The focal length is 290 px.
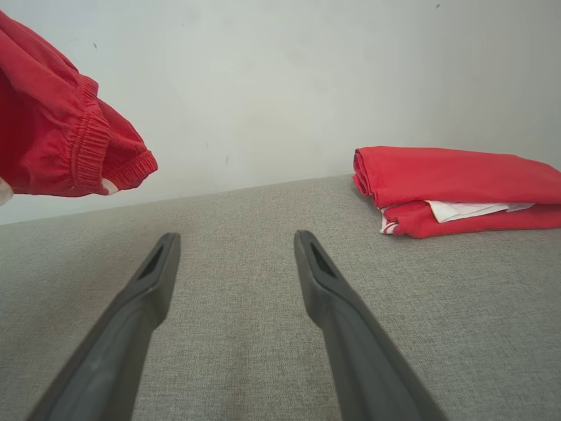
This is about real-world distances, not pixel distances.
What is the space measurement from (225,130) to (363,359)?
0.52 meters

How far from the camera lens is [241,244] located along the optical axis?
28.4 cm

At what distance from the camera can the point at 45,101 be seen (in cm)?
14.8

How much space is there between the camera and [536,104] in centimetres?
52.1

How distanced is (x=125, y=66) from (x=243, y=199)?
32.9 centimetres

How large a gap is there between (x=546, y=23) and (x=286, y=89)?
394 millimetres

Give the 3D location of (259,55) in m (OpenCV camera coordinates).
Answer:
(-0.035, -0.251, 0.481)

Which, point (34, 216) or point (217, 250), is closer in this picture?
point (217, 250)

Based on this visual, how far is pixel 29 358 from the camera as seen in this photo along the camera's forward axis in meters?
0.19

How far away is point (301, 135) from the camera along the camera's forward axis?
0.54m

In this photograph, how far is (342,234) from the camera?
280 mm

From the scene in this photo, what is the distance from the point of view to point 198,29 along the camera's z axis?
1.510 ft

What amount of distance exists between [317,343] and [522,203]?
0.23 meters

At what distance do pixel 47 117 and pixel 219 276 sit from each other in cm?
16.6

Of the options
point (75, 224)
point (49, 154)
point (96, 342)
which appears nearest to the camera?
point (96, 342)

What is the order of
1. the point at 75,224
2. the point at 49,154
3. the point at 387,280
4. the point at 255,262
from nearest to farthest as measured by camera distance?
the point at 49,154
the point at 387,280
the point at 255,262
the point at 75,224

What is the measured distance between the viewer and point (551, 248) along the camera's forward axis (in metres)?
0.24

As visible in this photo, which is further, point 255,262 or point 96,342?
point 255,262

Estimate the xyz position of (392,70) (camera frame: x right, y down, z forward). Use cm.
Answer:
(17.9, -22.5, 49.8)

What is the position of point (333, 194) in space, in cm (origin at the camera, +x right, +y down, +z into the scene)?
(6.5, -1.9, 36.3)

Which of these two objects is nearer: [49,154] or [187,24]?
[49,154]

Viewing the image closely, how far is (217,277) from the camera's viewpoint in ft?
0.80

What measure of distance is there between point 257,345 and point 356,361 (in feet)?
0.46
